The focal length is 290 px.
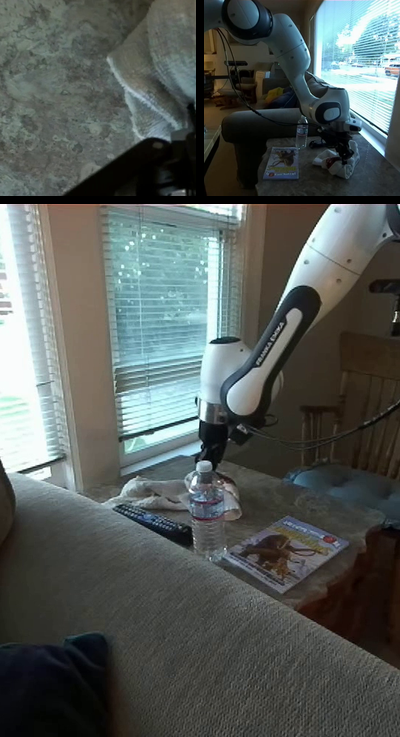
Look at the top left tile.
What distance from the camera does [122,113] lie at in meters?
0.218

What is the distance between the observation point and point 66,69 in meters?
0.212

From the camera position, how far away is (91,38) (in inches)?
7.67

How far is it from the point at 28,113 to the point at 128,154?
0.142 meters

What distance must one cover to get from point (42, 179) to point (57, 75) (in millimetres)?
106

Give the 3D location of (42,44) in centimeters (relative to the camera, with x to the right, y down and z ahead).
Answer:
(-3.6, -3.6, 20.7)

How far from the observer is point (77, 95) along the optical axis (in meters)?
0.220

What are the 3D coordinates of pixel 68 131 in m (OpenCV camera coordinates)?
(-0.022, 0.026, 0.240)

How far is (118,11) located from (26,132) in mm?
127

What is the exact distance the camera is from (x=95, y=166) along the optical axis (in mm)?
251

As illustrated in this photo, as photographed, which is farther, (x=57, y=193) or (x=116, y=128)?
(x=57, y=193)

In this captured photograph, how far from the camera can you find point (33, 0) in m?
0.193

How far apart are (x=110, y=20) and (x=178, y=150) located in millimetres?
99

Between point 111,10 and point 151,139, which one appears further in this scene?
point 111,10

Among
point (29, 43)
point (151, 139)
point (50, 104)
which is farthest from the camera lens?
point (50, 104)

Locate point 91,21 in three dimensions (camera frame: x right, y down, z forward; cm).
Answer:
(-0.4, -4.9, 18.9)

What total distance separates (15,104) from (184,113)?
135mm

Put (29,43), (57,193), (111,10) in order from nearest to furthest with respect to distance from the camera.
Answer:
1. (111,10)
2. (29,43)
3. (57,193)

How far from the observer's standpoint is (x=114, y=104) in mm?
216

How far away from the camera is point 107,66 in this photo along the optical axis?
20.2cm

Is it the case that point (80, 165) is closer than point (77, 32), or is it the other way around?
point (77, 32)

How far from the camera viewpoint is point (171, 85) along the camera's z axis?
149 mm

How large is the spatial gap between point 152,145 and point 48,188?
185 millimetres
